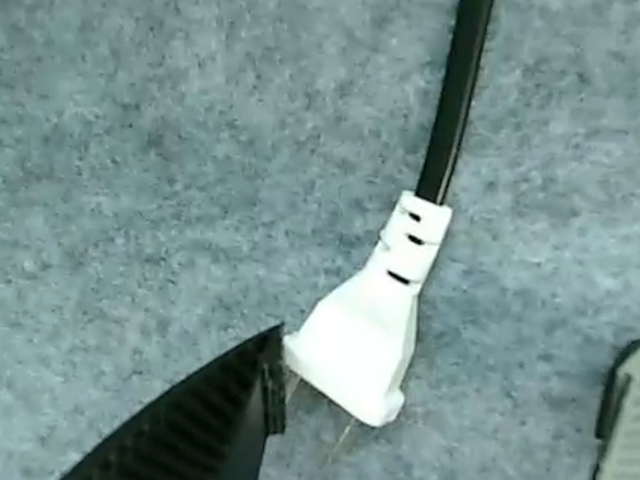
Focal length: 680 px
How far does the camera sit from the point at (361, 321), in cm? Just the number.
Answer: 13.0
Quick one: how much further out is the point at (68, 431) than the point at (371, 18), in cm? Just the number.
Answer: 3.5
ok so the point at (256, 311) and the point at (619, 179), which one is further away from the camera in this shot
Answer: point at (256, 311)
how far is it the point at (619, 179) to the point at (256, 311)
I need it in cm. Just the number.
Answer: 7.6
